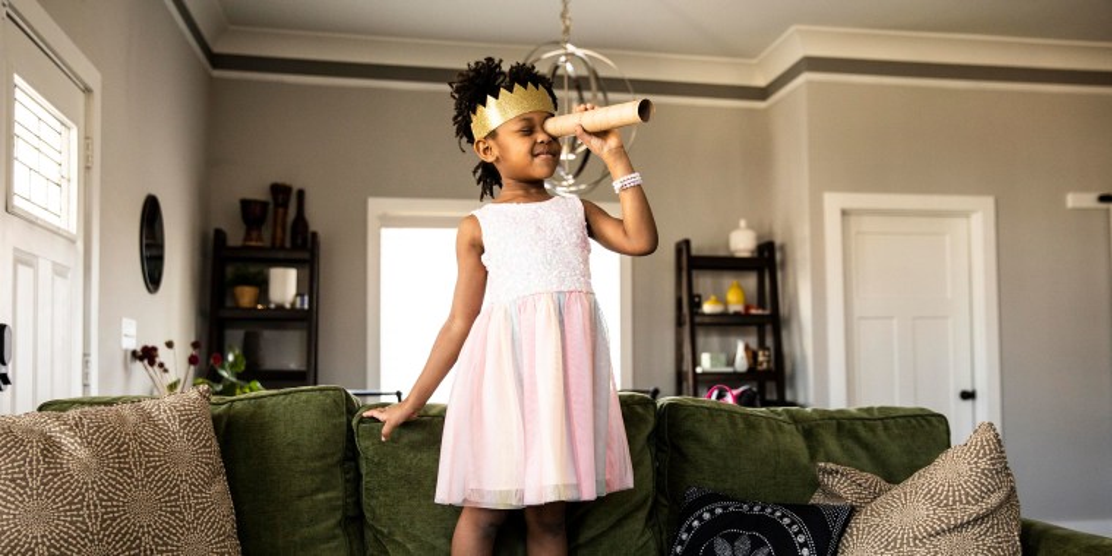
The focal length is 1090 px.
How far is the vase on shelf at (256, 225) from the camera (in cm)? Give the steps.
Opposite edges: (254, 198), (254, 246)
Real size: about 23.8 cm
Size in pixels = 246 - 198 = 48 px
Distance from the camera = focal length * real size / size in pixels = 1090 * 23.8 / 48 = 540.5 cm
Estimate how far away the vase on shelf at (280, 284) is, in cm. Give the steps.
Opposite edges: (282, 267), (282, 306)
Real size: about 19.9 cm
Size in pixels = 306 - 267 = 39 px
Distance from the camera = focal length * real size / size in pixels = 1090 * 19.9 / 39 = 556.2 cm
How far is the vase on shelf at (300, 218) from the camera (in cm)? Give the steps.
Opposite edges: (302, 188), (298, 249)
Real size: about 31.1 cm
Size in pixels = sqrt((302 - 298)^2 + (249 - 188)^2) = 61 px
Distance from the camera = focal length * real size / size in pixels = 1090 * 31.1 / 61 = 555.7 cm
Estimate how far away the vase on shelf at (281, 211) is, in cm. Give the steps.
Opposite edges: (280, 182), (280, 248)
Real size: about 33.4 cm
Size in pixels = 248 - 182 = 66 px
Distance from the camera = focal length * real size / size in pixels = 1090 * 33.4 / 66 = 551.6 cm
